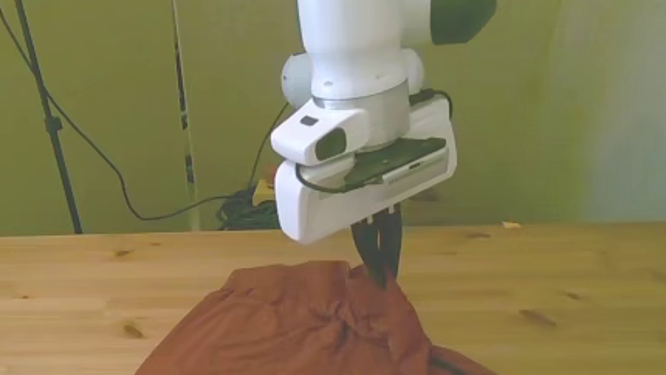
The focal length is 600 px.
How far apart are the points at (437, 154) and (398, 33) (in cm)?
14.3
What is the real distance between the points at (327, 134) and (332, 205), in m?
0.07
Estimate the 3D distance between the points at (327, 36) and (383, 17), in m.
0.05
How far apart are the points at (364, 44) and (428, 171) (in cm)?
16.6
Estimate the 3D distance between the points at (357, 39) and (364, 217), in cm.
17.7
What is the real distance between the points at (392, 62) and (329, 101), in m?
0.06
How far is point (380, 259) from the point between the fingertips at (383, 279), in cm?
3.8
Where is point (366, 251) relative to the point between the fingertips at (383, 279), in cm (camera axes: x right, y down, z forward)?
-2.3, -3.0, -2.6
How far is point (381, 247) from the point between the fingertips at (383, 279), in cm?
5.0
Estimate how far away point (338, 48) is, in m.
0.50
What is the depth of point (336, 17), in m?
0.49
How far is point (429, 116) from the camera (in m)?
0.59
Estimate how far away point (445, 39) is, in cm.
57.0
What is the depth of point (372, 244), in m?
0.62
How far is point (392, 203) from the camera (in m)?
0.62
